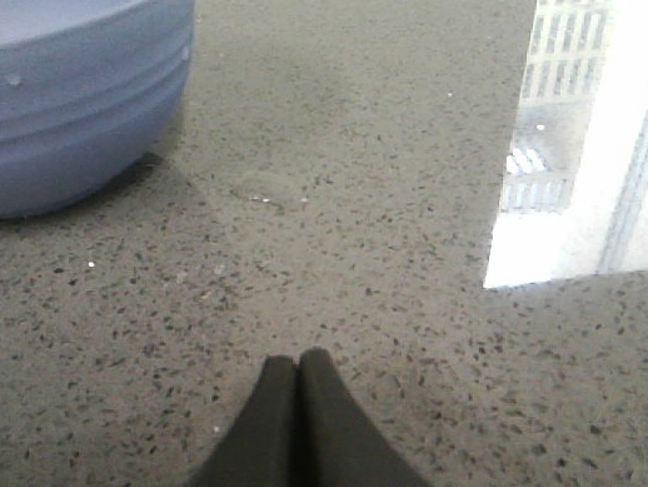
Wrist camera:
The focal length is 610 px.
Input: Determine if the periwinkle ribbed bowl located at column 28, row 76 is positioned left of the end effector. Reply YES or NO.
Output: YES.
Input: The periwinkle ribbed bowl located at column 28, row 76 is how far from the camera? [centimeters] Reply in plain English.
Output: 16.0 cm or so.
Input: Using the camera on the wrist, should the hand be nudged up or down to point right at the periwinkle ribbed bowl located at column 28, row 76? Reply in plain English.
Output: Nudge it up.
